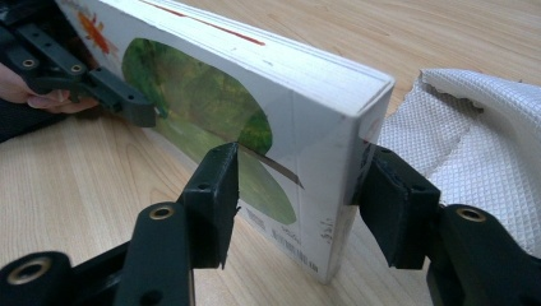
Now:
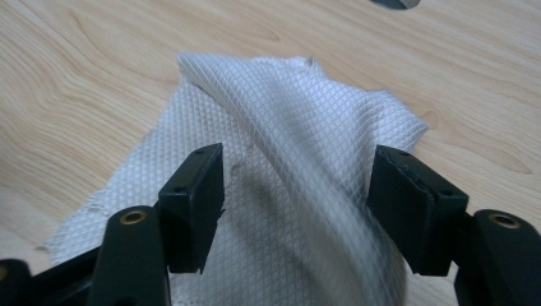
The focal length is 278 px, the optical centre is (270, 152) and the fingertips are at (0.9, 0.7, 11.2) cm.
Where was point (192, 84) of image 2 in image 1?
[422, 90]
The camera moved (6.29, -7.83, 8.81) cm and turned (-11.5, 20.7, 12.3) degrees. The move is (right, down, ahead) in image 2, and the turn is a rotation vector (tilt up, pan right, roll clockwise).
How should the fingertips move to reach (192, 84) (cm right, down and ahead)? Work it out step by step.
Same point in image 1: (422, 90)
Lens distortion: small
Without the rotation = (422, 90) rotated by (11.5, -20.7, -12.3) degrees = (294, 18)
Shift in x = 294 - 192 = 102 px
Pixels from centre = 294 - 270 = 24 px
Depth = (focal length · move right - pixels from centre · move ahead) / shift = (278 · 6.29 - 24 · 8.81) / 102 = (1748.62 - 211.44) / 102 = 1537.18 / 102 = 15.1 cm
Right of the camera = (x - centre x) · depth / focal length = (192 - 270) · 15.1 / 278 = -4.2 cm
Down from the camera = (y - centre y) · depth / focal length = (84 - 152) · 15.1 / 278 = -3.7 cm
Offset = (right, down, depth) - fingertips = (-4.2, -3.7, 15.1) - (0.9, 0.7, 11.2) = (-5.1, -4.4, 3.9) cm
Between the fingers? no
